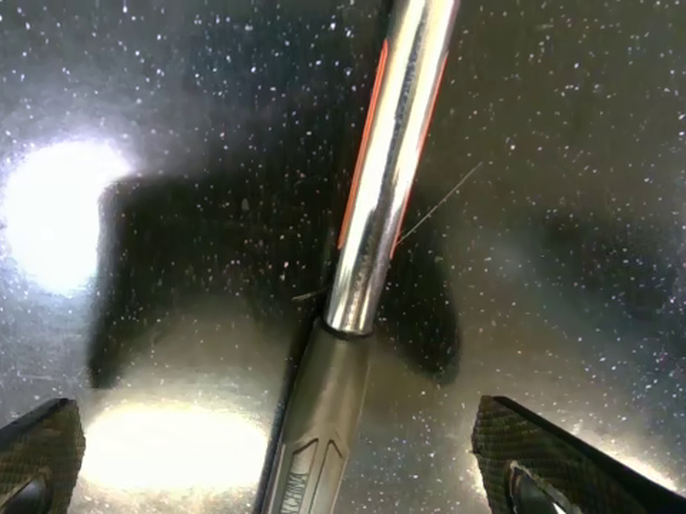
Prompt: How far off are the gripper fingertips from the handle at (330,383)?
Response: Approximately 0.015 m.

